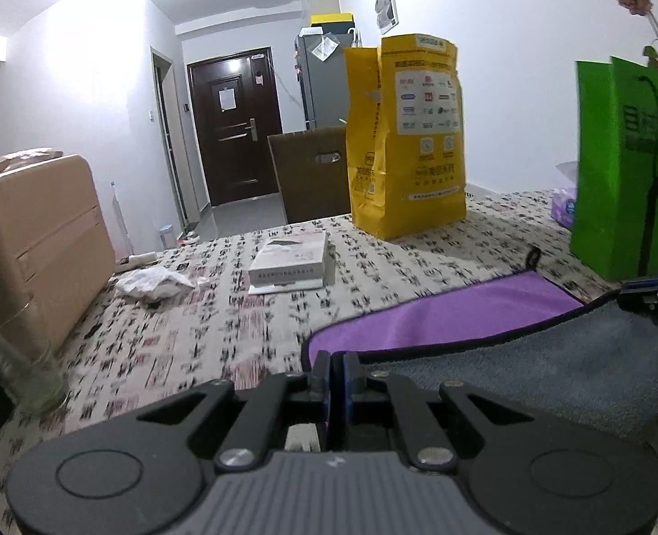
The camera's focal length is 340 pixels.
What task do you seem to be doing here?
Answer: Possibly handling or folding cloths on a table
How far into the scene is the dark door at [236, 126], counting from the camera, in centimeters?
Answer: 427.9
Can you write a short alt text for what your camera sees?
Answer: A black gripper faces a table with a patterned cloth, holding a yellow bag, a green bag, a small white box and purple and grey cloths.
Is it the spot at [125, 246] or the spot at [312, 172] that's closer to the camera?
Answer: spot at [312, 172]
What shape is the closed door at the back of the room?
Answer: It is a tall upright rectangle.
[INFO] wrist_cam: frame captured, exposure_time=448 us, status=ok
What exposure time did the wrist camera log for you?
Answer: The logged exposure time was 448 us.
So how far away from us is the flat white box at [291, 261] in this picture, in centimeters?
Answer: 43.7
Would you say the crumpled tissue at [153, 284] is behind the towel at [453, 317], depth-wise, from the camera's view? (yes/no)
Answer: Yes.
